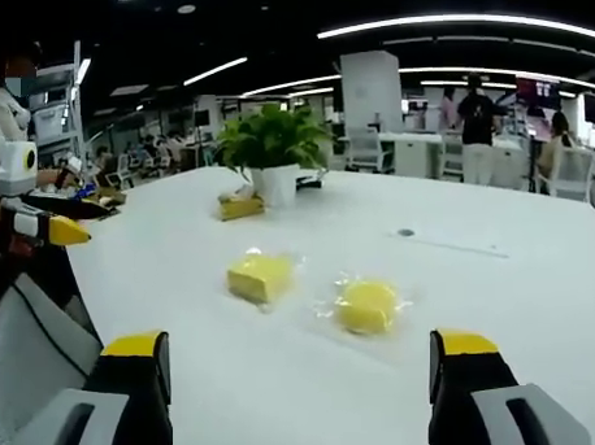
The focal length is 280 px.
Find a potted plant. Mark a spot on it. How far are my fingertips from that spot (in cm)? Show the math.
Where the fingertips would meet: at (322, 326), depth ~ 12.8 cm
Potted plant: at (273, 142), depth ~ 78.5 cm
Ahead = object depth - fingertip depth = 78.5 - 12.8 = 65.7 cm
Right of the fingertips ~ -8.7 cm
Down from the fingertips ~ -27.0 cm
Total distance = sqrt(ahead**2 + right**2 + down**2) = sqrt(65.7**2 + (-8.7)**2 + (-27.0)**2) = 71.6 cm
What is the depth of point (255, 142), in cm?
79.9
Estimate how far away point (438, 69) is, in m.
4.95
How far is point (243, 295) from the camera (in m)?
0.44
